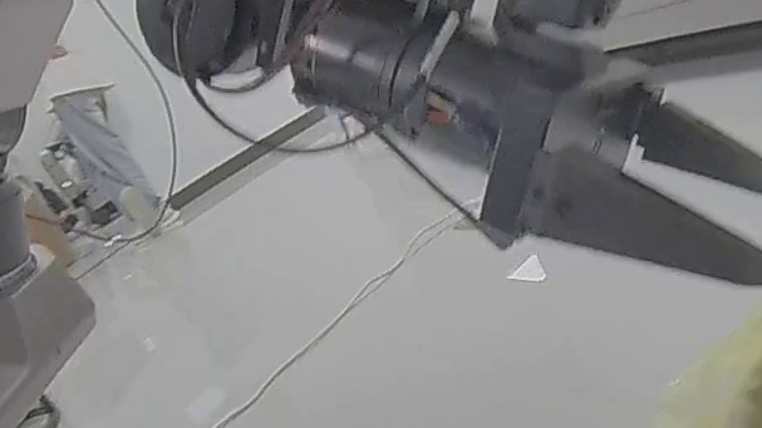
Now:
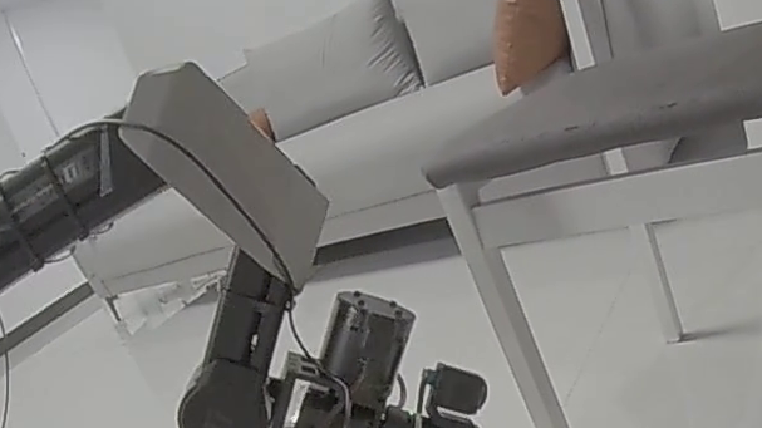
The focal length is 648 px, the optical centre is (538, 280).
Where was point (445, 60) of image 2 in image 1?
out of view
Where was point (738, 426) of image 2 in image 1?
out of view
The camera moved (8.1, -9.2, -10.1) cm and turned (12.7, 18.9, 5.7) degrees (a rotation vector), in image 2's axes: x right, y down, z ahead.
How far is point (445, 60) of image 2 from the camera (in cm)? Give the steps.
Same point in image 1: out of view, so can't triangulate
Depth ≈ 198.7 cm
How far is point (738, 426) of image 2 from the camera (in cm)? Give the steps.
Same point in image 1: out of view, so can't triangulate
Depth ≈ 76.8 cm
